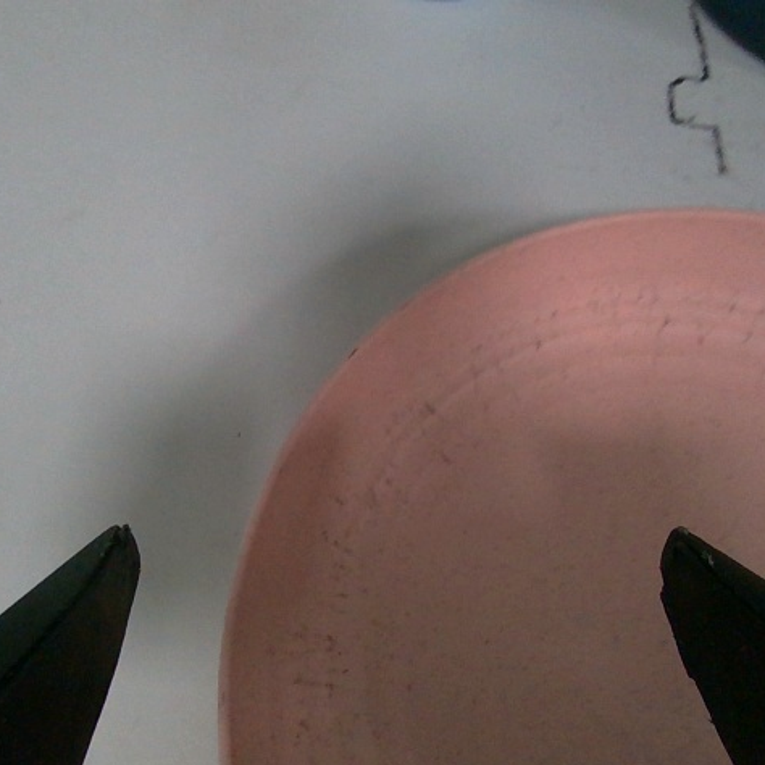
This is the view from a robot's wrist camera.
[INFO] hand lateral shift for the pink plate near (570,518) (cm; count right as positive): 5.5
[INFO] remaining stroke from the gripper tips to the pink plate near (570,518) (cm): 5.3
